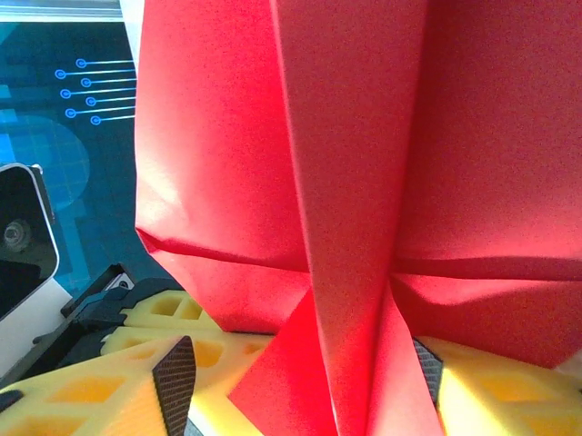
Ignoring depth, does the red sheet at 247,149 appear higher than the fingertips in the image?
yes
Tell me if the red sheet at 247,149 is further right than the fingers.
no
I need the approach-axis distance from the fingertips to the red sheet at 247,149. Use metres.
0.018 m
